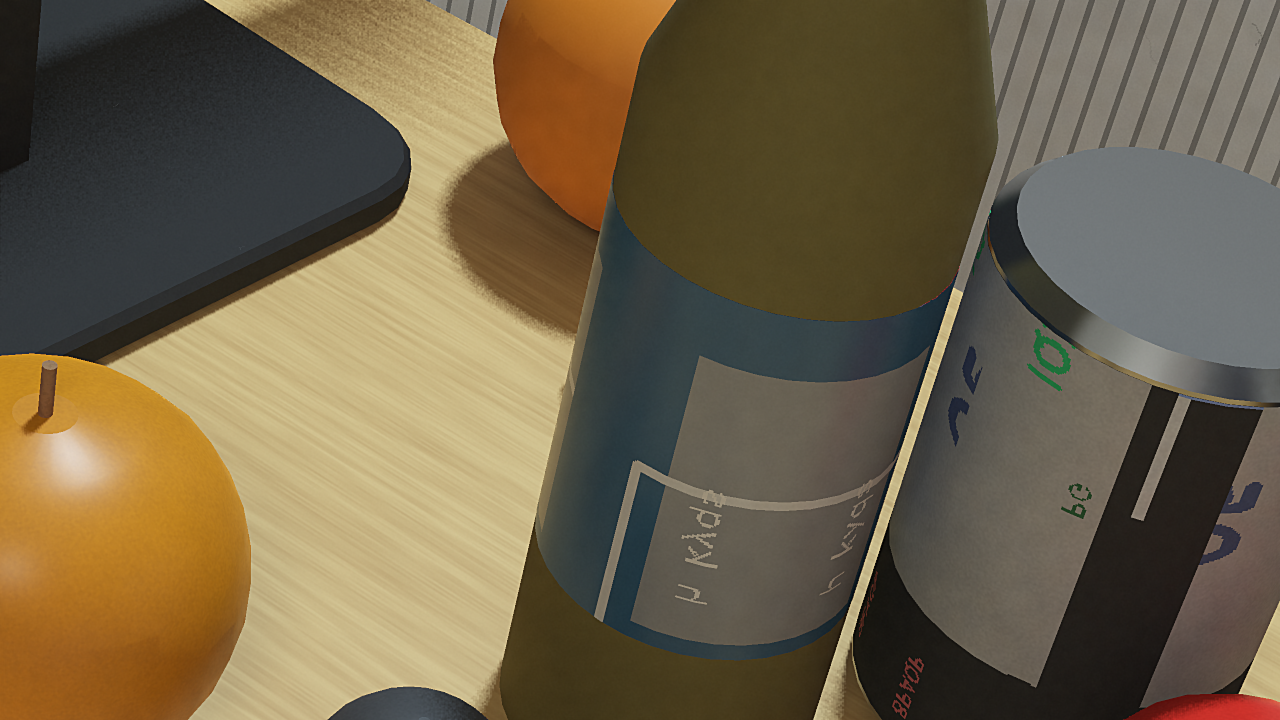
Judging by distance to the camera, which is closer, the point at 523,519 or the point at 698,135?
the point at 698,135

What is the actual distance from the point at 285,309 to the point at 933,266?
204mm

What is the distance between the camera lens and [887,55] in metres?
0.437

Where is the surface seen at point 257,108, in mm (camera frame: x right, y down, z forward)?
(-89, -58, 666)

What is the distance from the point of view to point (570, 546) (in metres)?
0.503

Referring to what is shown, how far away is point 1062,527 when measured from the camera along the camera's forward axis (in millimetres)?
500

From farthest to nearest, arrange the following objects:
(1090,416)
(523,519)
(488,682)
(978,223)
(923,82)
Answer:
(978,223)
(523,519)
(488,682)
(1090,416)
(923,82)

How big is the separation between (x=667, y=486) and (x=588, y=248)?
190 mm

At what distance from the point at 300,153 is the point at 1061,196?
21.0cm

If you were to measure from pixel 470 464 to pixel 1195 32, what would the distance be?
39.7 centimetres

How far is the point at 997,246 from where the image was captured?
1.641ft

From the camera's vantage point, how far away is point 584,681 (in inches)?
20.16

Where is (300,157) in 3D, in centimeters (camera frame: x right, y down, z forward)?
(-7.7, -4.6, 65.3)

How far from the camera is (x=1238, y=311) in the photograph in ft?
1.616

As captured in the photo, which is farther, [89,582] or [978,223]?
[978,223]

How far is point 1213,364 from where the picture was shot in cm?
47.9

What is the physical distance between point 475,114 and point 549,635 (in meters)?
0.217

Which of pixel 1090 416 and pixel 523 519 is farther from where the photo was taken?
pixel 523 519

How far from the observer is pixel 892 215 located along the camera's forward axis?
447mm

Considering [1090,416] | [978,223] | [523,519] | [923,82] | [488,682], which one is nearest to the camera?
[923,82]

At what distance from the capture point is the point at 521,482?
1.944 feet

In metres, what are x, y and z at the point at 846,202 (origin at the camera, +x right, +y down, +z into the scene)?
(0.032, -0.024, 0.443)

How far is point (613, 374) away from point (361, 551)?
106 millimetres
